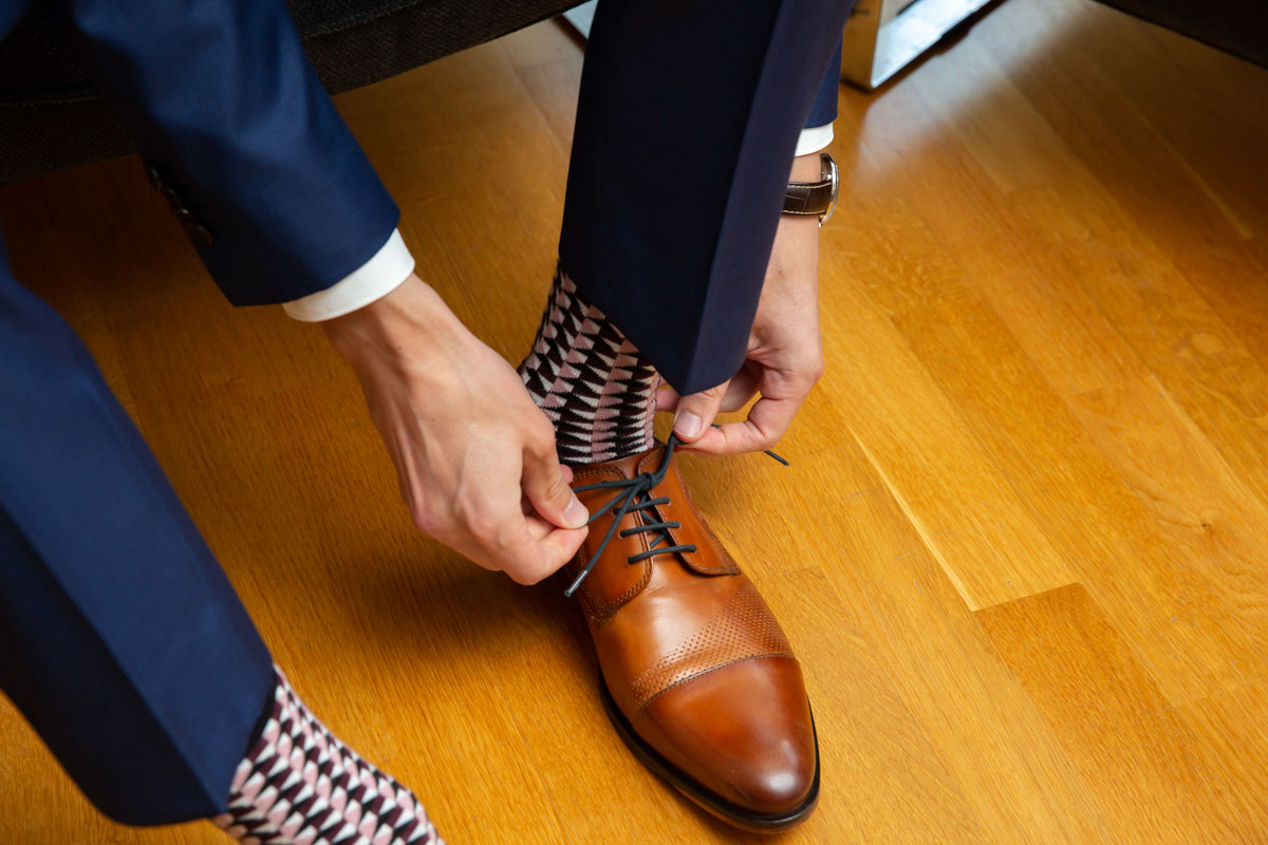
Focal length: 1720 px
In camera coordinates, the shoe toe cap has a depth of 95.7 centimeters.
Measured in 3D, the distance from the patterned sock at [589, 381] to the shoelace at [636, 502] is 7.8 centimeters.
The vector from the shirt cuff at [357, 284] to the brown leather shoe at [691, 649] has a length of 30.2 centimeters.
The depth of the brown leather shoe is 98.9 centimeters.
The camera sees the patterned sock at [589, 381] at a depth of 101.5 centimeters.
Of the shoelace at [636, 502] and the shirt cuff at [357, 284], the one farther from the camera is the shoelace.
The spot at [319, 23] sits 100.4 centimeters from the camera.
